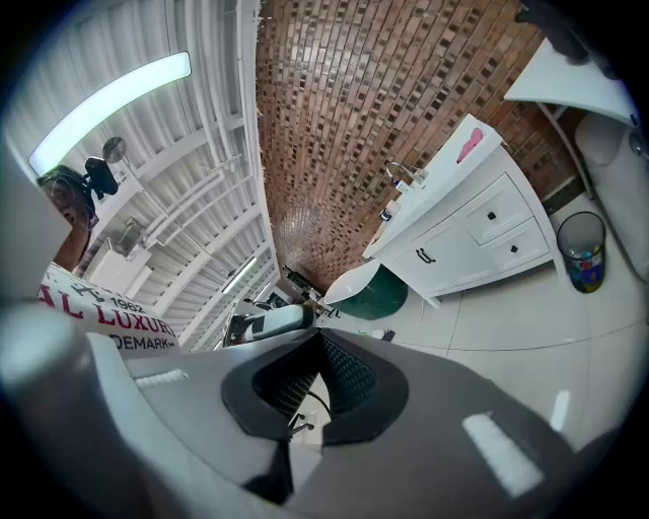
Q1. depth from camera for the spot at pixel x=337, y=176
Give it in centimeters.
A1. The camera is 152.1 cm from the spot at pixel x=337, y=176.

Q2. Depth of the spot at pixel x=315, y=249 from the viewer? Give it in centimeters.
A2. I'd say 291.0 cm.

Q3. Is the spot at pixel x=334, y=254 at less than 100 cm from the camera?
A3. No

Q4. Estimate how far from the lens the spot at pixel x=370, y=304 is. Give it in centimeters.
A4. Somewhere near 179.2 cm.

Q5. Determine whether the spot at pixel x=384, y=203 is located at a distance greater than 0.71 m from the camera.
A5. Yes

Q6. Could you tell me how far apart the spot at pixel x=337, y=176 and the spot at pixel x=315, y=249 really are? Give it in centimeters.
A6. It comes to 159.5 cm.

